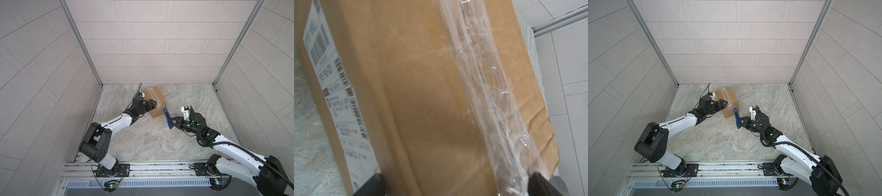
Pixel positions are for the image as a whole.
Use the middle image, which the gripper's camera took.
left or right the white shipping label at (329,73): Left.
gripper tip distance to the cardboard at (415,43): 7cm.
distance camera to the white shipping label at (329,73): 10cm.
